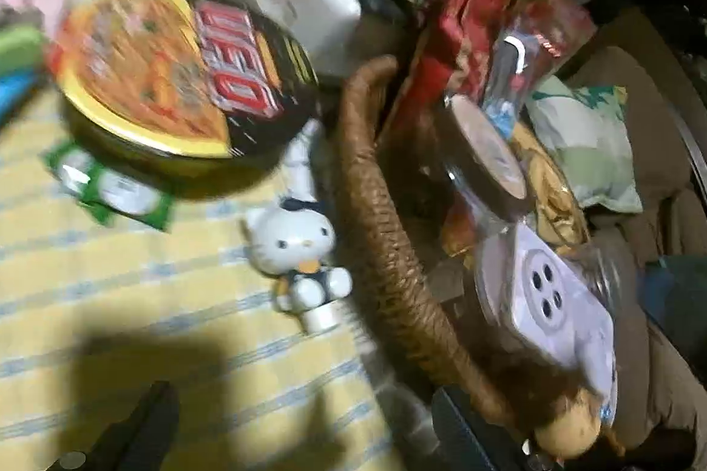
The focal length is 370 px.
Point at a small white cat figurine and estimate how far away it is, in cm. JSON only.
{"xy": [289, 237], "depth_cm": 19.6}
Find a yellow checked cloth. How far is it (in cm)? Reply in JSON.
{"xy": [27, 321], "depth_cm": 14.6}
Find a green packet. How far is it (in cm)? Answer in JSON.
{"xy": [107, 192], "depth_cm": 17.7}
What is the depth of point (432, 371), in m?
0.20
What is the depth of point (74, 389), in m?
0.15
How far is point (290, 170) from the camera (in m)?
0.25
